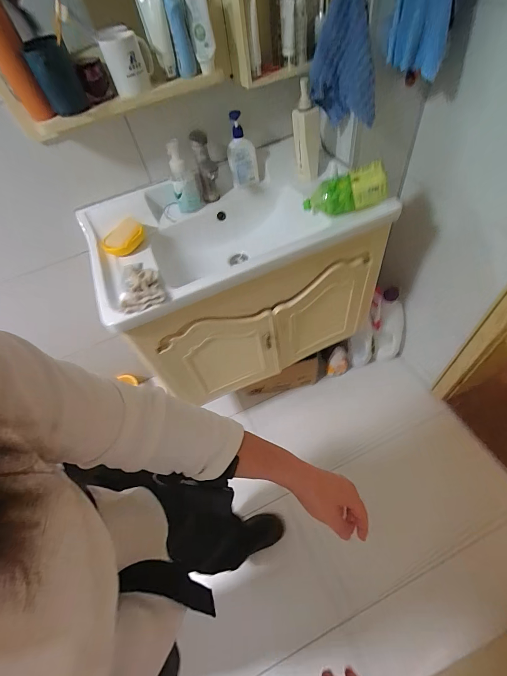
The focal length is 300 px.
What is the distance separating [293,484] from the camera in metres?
0.396

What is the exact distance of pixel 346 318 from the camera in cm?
109.6

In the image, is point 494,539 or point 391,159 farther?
point 494,539

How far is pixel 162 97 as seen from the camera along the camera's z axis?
0.769 m

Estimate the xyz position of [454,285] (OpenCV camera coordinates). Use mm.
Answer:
(785, -204, 1184)

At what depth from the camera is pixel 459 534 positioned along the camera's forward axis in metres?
1.101

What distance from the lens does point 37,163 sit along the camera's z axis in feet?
2.658

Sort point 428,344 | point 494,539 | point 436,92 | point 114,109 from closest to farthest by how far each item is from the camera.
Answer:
point 114,109, point 436,92, point 494,539, point 428,344

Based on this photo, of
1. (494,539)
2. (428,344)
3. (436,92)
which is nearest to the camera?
(436,92)

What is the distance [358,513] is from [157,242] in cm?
92.5

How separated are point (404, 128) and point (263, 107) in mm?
418

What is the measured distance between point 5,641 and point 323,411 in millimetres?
1470

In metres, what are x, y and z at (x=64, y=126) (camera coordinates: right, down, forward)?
(-0.457, -0.510, 0.731)

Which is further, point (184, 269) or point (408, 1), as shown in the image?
point (184, 269)

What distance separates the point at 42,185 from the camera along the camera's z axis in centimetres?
85.7

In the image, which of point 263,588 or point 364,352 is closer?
point 263,588

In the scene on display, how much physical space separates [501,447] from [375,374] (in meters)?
0.578

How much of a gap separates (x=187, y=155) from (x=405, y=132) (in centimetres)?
66.6

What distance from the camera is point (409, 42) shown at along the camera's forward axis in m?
0.736

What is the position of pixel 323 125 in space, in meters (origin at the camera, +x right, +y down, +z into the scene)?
(0.209, -0.634, 0.904)

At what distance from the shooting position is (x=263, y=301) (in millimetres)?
864

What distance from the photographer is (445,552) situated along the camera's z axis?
1.076 metres

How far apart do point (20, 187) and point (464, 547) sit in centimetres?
182.0
